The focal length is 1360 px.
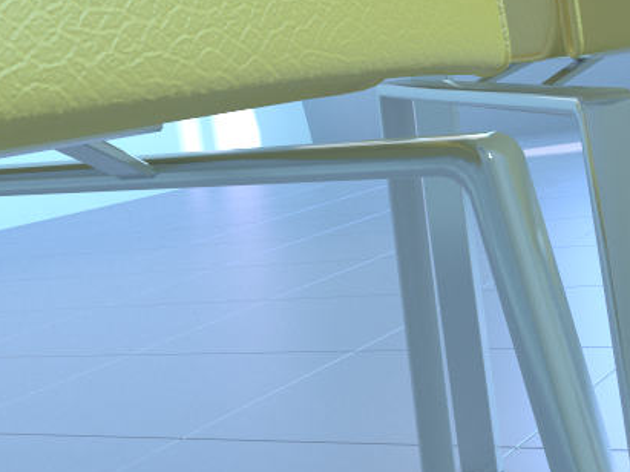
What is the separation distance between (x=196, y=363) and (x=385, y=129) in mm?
873

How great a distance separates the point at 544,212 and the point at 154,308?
39.6 inches

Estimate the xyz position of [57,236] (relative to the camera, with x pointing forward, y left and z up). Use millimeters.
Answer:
(3997, 766, -3)

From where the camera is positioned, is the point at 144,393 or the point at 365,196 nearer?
the point at 144,393

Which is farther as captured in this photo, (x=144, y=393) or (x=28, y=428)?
(x=144, y=393)

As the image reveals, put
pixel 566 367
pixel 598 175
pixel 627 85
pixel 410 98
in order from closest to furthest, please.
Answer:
pixel 566 367, pixel 598 175, pixel 410 98, pixel 627 85

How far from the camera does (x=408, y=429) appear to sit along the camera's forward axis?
51.3 inches

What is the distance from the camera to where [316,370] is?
5.34 feet

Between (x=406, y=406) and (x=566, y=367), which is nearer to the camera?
(x=566, y=367)

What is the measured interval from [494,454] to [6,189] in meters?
0.74

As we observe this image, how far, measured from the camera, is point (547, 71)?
5764 millimetres

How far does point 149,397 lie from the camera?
5.21 feet

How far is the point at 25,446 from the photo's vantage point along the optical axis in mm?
1421

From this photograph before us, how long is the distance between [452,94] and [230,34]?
536mm

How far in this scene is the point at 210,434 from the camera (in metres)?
1.38

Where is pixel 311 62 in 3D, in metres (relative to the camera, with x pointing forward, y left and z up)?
(0.25, 0.00, 0.03)

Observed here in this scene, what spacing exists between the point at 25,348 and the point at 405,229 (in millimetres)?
1220

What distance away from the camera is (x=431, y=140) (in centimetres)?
37

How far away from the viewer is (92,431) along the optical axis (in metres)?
1.45

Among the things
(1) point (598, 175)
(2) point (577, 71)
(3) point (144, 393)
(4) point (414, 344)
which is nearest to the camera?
(1) point (598, 175)

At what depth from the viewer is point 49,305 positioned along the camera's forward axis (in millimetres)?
2501

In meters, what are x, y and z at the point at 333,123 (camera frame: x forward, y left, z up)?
(6.27, -0.08, 0.52)

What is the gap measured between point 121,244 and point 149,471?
2.26 m
